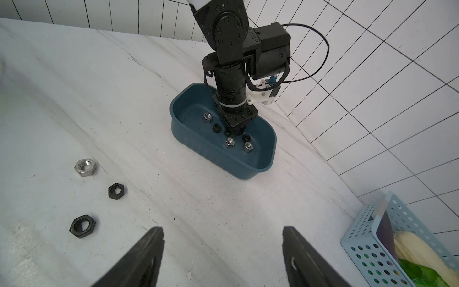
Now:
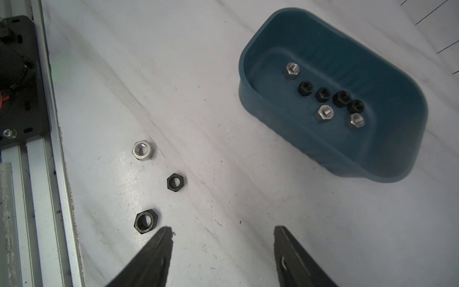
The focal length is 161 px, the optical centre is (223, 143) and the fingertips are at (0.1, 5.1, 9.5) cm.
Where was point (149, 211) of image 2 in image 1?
[87, 216]
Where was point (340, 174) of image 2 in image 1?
[243, 177]
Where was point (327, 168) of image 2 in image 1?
[235, 175]
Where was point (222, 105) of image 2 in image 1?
[159, 136]
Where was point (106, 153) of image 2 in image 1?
[43, 172]
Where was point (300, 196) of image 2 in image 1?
[219, 195]
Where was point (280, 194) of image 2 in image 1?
[204, 195]
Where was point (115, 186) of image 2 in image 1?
[49, 200]
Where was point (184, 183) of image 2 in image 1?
[124, 192]
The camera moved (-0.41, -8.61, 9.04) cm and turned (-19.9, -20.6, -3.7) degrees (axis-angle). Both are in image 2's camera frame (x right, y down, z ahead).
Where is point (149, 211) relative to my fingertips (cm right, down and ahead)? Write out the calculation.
Match in image 1: (87, 216)
Lens distortion: small
With the camera's turn undone = (87, 216) rotated by (19.9, 20.6, 3.7) degrees = (170, 143)
Parallax in y = 143 - 211 = -68 px
Pixels from centre = 143 - 143 = 0 px
Depth = (focal length · move down - pixels from centre · move ahead) / parallax = (161 · (-8.61) - 0 · 9.04) / (-68) = (-1386.21 - 0) / (-68) = -1386.21 / (-68) = 20.4 cm
Right of the camera ≈ -9.4 cm
Down from the camera ≈ 8.1 cm
Offset = (right, down, depth) - fingertips = (-9.4, 8.1, 20.4) - (0.1, 5.1, 9.5) = (-9.5, 3.0, 10.9) cm
Between the fingers? no
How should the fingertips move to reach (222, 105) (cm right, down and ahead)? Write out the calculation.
Match in image 1: (159, 136)
Lens distortion: small
With the camera's turn undone = (159, 136) rotated by (19.9, 20.6, 3.7) degrees = (220, 76)
Parallax in y = 76 - 105 = -29 px
Pixels from centre = 76 - 143 = -67 px
Depth = (focal length · move down - pixels from centre · move ahead) / parallax = (161 · (-8.61) - (-67) · 9.04) / (-29) = (-1386.21 - (-605.68)) / (-29) = -780.53 / (-29) = 26.9 cm
Right of the camera ≈ -0.2 cm
Down from the camera ≈ -6.0 cm
Offset = (right, down, depth) - fingertips = (-0.2, -6.0, 26.9) - (0.1, 5.1, 9.5) = (-0.3, -11.1, 17.4) cm
Between the fingers? no
